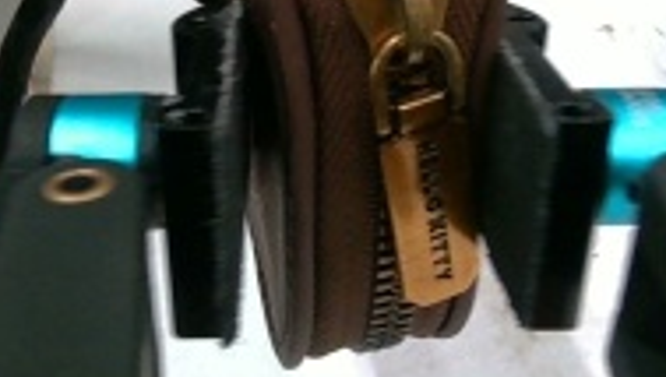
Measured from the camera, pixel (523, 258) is 88 millimetres away.
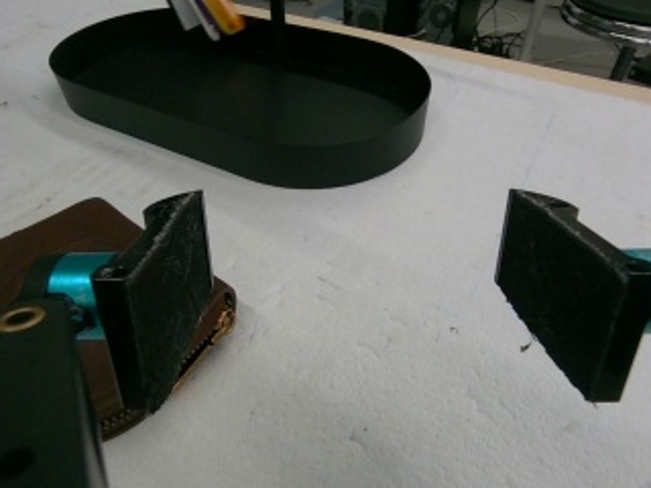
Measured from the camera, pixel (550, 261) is 91 millimetres away.
